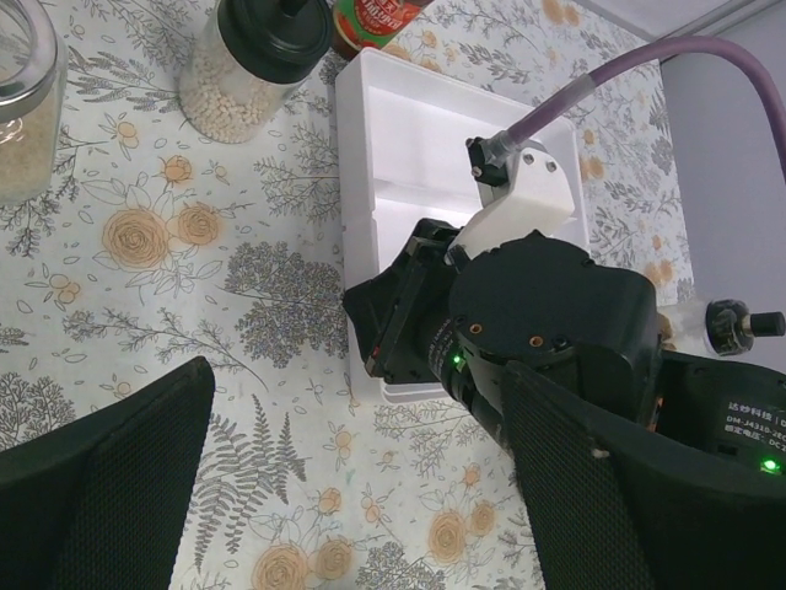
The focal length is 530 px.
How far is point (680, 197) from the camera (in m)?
0.81
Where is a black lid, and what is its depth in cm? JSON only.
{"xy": [274, 31], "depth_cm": 28.3}
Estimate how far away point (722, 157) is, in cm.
77.0
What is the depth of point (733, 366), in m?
0.21
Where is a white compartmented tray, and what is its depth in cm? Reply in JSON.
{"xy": [412, 111], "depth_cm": 48.0}
